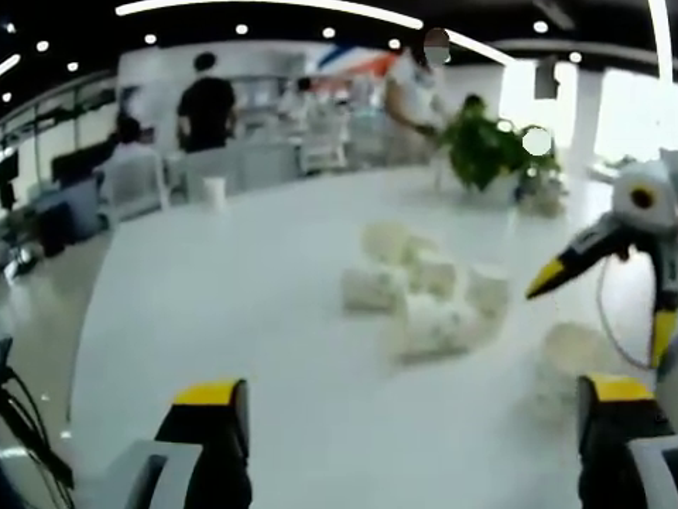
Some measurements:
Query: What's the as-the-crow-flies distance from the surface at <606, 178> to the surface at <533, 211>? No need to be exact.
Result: 9 feet
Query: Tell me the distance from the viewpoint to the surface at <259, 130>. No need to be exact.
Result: 15 feet
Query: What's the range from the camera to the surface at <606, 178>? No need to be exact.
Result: 7 feet
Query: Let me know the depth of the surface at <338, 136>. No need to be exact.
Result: 9 feet
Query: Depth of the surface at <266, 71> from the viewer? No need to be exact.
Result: 14 feet
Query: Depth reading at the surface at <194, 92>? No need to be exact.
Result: 6 feet
